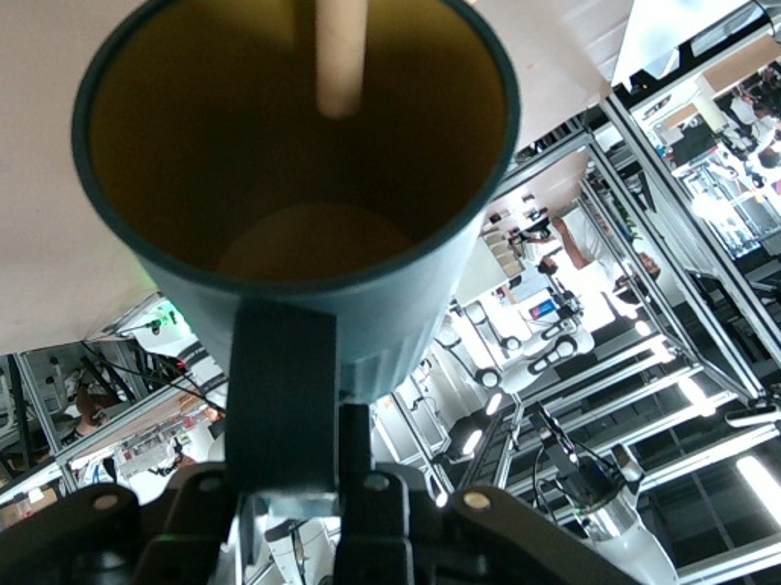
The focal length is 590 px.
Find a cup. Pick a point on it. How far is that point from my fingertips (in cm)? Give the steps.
Where the fingertips would meet: at (306, 460), depth ≈ 16.4 cm
Cup: at (306, 237), depth ≈ 19.2 cm
Forward = object depth - fingertip depth = 19.2 - 16.4 = 2.8 cm
Right of the fingertips ≈ -0.2 cm
Down from the fingertips ≈ -6.2 cm
Straight-line distance = √(forward² + right² + down²) = √(2.8² + (-0.2)² + (-6.2)²) = 6.8 cm
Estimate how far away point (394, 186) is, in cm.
18.1
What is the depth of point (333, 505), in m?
0.123
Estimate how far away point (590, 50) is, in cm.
113.0
